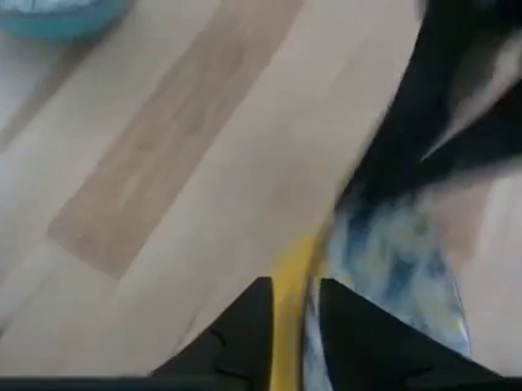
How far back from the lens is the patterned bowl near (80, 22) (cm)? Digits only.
20.0
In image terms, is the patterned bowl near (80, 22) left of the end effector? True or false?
true
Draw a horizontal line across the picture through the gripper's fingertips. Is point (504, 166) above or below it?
above
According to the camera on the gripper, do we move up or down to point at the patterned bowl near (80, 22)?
up
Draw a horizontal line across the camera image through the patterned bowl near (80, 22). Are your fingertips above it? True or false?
false
